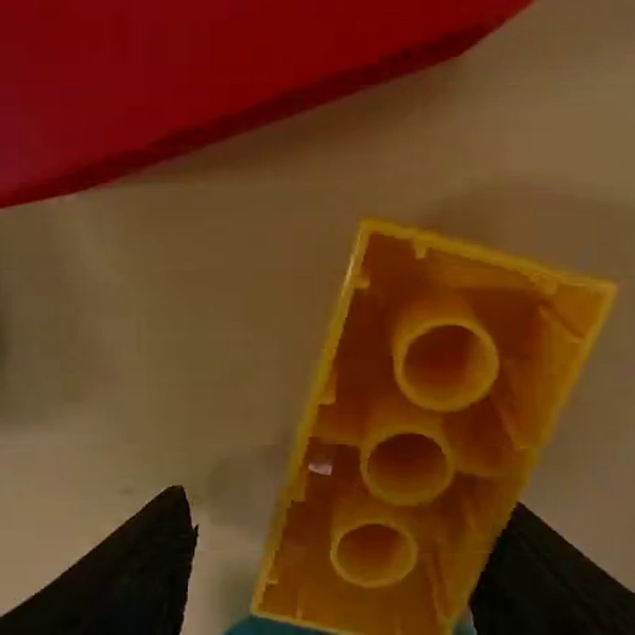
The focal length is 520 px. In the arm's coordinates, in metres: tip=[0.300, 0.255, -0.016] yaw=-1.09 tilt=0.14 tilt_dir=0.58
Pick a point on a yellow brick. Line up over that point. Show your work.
Yellow brick: at (409, 470)
Spot straight below the gripper: (328, 510)
Gap right in the picture: about 0.012 m
Gap up in the picture: about 0.017 m
Picture right, in the arm's axes = (cos(yaw), sin(yaw)) = (cos(-1.09), sin(-1.09)) = (0.462, -0.887)
Picture up, in the arm's axes = (-sin(yaw), cos(yaw)) = (0.887, 0.462)
Move = gap right * picture right + gap up * picture up = 0.012 * (0.462, -0.887) + 0.017 * (0.887, 0.462) = (0.021, -0.003) m
Target = tip + move = (0.300, 0.255) + (0.021, -0.003) = (0.321, 0.252) m
Distance to move = sqrt(0.021^2 + (-0.003)^2) = 0.021 m
Lined up before moving (within 0.02 m)? 0.021 >= 0.02, so no
